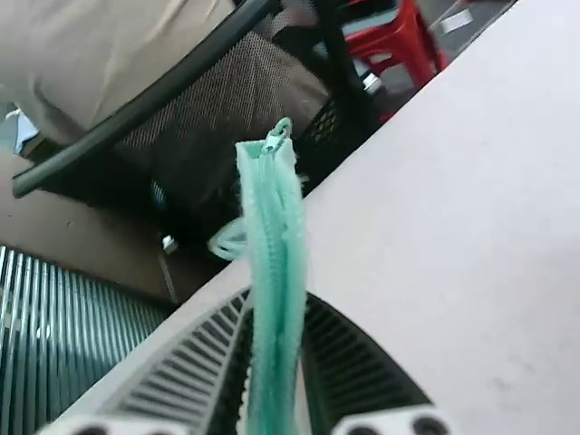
Depth of point (457, 331) from the viewer? [centimeters]
Answer:
31.1 cm
Tell me the distance between the camera and point (419, 369). [centimeters]
Answer:
31.1 cm
Answer this for the image: point (507, 217) closer to the camera than point (561, 353)? Return a boolean.
Answer:
false
I want the one farther from the camera, point (561, 71) or point (566, 236).
Answer:
point (561, 71)
Estimate how far point (566, 236) lies from point (439, 259) in the physical scene. [centimeters]
Answer:
9.3 cm
Between point (507, 217) and point (561, 353), what's the distance? [centimeters]
Answer:
11.5 cm
